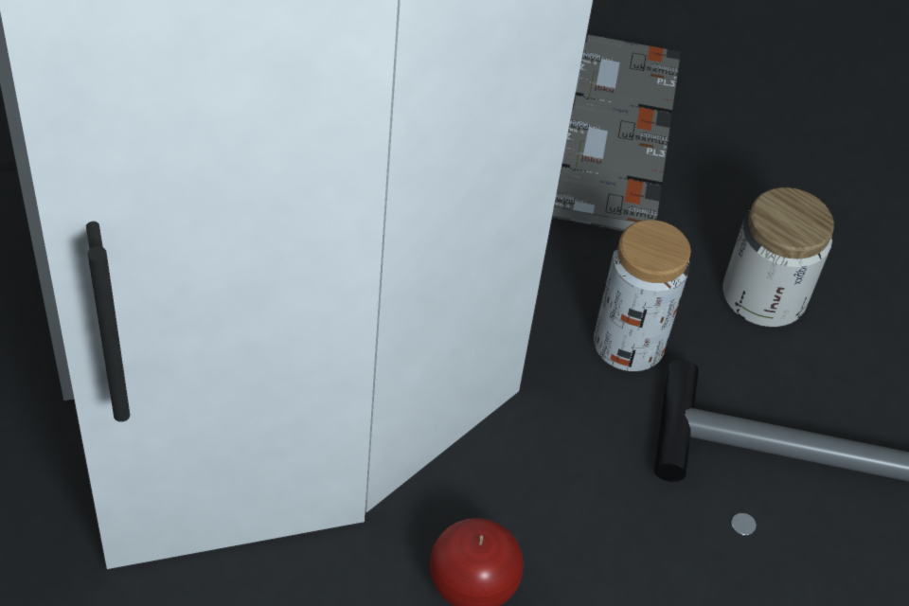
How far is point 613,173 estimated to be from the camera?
155.7 cm

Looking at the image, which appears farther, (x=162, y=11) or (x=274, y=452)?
(x=274, y=452)

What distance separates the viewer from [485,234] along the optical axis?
3.807 ft

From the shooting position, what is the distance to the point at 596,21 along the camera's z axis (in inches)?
67.42

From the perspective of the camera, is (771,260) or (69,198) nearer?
(69,198)

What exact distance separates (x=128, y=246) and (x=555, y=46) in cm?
30.6

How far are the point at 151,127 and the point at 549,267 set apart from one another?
2.135 feet

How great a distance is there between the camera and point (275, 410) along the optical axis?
1157mm

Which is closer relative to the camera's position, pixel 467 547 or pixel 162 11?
pixel 162 11

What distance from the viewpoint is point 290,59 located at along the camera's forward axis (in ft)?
2.925

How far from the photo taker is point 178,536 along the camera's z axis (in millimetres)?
1261

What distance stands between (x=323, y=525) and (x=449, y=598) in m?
0.126

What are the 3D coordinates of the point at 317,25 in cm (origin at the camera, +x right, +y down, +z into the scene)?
(-7.4, -15.1, 87.7)

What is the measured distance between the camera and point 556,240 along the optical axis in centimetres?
152.0

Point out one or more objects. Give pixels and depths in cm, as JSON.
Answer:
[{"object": "jar", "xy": [778, 257], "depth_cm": 140.2}]

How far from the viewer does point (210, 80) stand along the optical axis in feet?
2.916

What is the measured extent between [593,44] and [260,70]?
2.704 feet

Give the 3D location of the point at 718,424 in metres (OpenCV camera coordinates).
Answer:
(0.224, 0.103, 1.376)
